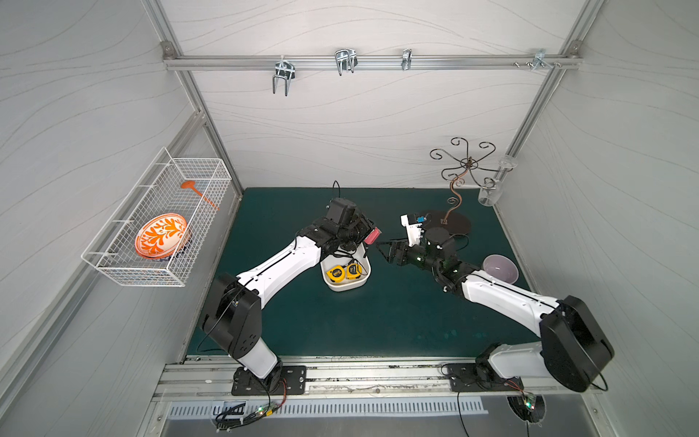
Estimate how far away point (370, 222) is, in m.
0.781
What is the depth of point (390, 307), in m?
0.892
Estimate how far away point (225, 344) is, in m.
0.443
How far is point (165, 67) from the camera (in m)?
0.788
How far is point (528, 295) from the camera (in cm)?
50.9
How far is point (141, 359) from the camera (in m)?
0.683
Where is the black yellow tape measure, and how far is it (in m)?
(354, 270), 0.943 m
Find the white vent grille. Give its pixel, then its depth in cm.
(425, 406), 71.5 cm
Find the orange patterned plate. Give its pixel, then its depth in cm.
(163, 236), 65.0 cm
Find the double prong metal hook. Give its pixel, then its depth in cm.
(285, 69), 79.7 cm
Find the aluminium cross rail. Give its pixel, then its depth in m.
(172, 61), 0.775 m
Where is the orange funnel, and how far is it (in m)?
(186, 184), 0.793 m
